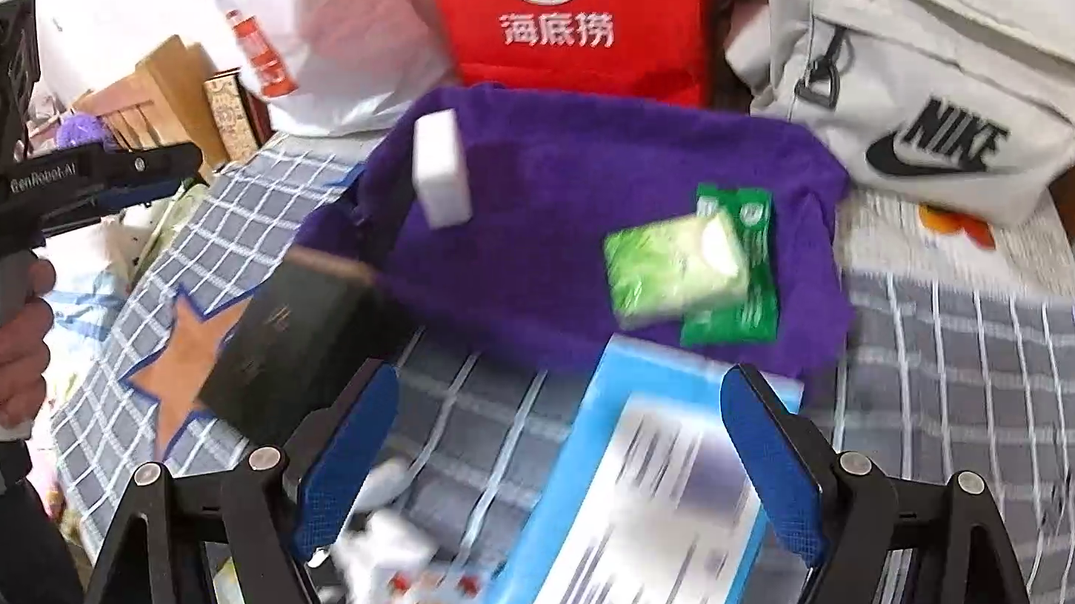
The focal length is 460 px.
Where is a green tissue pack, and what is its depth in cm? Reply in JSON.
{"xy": [667, 269], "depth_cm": 23.9}
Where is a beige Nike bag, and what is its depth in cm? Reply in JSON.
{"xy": [934, 112], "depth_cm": 22.5}
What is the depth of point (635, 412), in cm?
16.9
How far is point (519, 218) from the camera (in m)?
0.324
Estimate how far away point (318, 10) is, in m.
0.310
